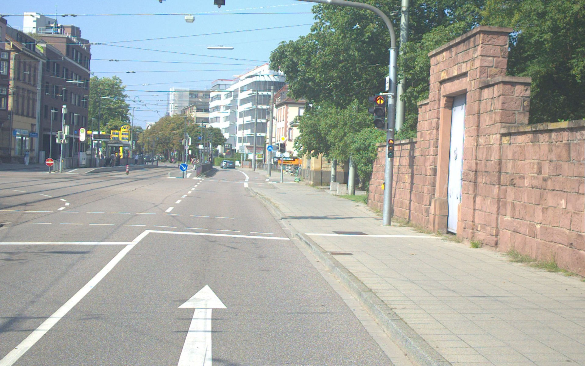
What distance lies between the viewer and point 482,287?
465 inches

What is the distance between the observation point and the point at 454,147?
2212 cm

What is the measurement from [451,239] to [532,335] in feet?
37.4

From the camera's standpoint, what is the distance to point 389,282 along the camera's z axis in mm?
12131

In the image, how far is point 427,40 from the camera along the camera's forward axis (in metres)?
37.3

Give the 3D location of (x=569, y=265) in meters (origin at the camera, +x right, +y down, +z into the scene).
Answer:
(3.68, 1.12, 13.77)

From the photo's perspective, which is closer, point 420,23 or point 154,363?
point 154,363

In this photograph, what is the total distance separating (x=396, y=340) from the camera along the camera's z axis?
912 centimetres

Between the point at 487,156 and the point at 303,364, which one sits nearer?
the point at 303,364

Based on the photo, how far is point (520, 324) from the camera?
9174 millimetres

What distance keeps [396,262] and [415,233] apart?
717cm

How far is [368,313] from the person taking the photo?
1049cm

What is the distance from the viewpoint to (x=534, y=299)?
10917 millimetres

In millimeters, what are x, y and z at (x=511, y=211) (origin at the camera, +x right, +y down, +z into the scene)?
(3574, 524, 16905)

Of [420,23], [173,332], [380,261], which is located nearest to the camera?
[173,332]

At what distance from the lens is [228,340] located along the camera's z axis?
8.92 meters

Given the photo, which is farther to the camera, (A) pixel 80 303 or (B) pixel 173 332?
(A) pixel 80 303

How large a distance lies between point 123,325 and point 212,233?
36.7ft

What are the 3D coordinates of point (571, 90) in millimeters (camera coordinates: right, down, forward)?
(10802, -3391, 40088)

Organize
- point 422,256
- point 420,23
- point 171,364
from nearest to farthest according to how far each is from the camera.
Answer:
point 171,364, point 422,256, point 420,23

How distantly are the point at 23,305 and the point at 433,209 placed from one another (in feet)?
45.9

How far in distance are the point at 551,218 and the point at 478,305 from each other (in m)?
4.74

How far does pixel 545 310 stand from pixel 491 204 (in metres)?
7.92
